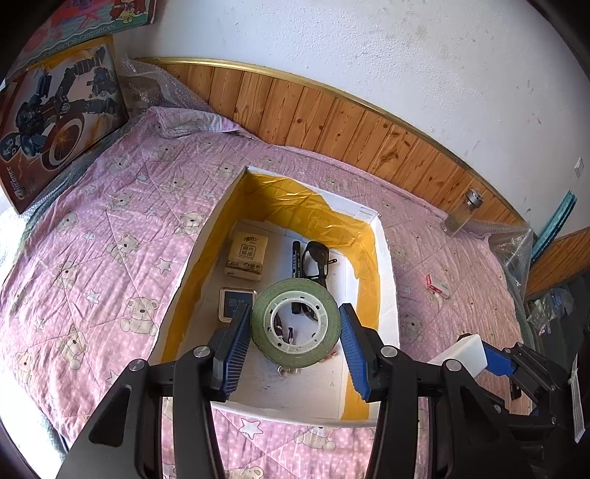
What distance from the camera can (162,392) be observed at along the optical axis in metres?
0.06

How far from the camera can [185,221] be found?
1.216 feet

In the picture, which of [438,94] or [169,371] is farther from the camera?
[438,94]

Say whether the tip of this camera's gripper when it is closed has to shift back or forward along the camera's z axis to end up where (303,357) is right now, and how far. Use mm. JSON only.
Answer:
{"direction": "back", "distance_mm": 22}

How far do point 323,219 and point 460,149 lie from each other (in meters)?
0.60

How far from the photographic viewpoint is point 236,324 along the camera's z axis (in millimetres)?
99

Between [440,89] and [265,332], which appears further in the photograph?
[440,89]

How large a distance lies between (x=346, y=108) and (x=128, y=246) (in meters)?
0.62

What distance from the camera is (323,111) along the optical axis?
559 mm

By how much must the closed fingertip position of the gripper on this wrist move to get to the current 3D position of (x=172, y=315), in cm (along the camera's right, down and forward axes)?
(-11.6, 2.8, 5.7)

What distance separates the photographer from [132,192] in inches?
14.59

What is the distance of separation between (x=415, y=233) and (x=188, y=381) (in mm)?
649

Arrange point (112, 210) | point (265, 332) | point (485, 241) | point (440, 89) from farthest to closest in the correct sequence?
point (485, 241)
point (440, 89)
point (112, 210)
point (265, 332)

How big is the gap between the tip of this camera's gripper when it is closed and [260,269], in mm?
203

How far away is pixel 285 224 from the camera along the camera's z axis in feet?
1.30

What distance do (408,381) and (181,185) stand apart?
1.614 ft

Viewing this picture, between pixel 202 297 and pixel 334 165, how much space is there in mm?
558

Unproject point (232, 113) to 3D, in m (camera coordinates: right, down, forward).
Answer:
(-0.191, -0.417, 0.586)

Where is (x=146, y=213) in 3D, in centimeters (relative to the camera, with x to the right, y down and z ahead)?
(-27.5, -6.8, 35.2)

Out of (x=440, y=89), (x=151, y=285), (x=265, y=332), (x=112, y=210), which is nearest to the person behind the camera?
(x=265, y=332)

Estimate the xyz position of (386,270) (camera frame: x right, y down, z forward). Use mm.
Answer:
(119, 27, 278)

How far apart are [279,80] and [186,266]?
57.8 centimetres

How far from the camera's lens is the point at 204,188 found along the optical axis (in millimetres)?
436

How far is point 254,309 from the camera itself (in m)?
0.12

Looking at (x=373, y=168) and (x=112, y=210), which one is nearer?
(x=112, y=210)

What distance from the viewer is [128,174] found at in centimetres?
38.3

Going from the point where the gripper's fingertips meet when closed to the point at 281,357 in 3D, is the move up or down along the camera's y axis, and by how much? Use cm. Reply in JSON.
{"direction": "down", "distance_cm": 2.1}
